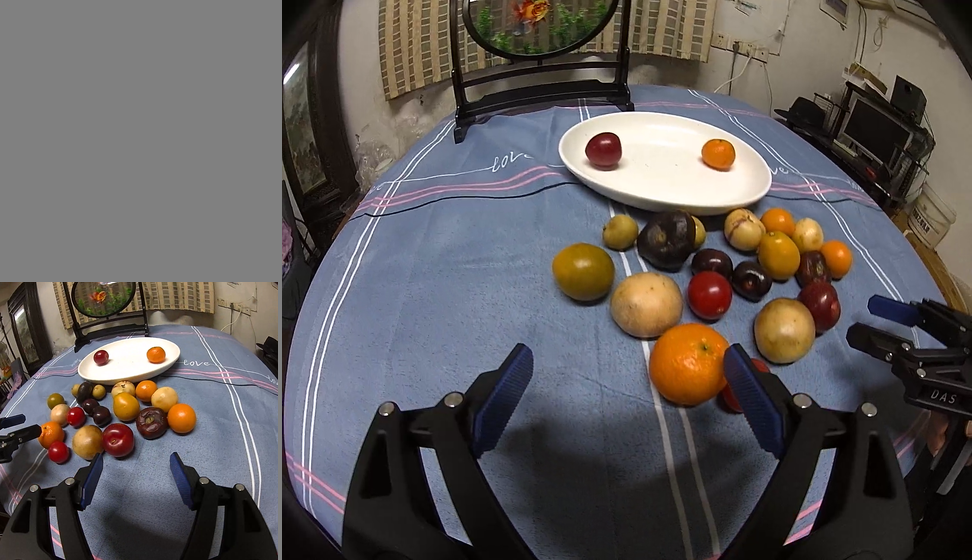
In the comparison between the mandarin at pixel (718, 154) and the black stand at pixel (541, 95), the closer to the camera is the mandarin.
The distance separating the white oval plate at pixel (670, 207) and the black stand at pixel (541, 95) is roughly 43.1 cm.
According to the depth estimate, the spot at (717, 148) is 29.1 cm from the camera.
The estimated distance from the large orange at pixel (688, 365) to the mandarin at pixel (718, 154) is 27.1 cm.
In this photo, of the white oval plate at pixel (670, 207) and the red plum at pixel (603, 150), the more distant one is the red plum.
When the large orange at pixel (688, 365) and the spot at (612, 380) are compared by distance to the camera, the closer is the large orange at pixel (688, 365).
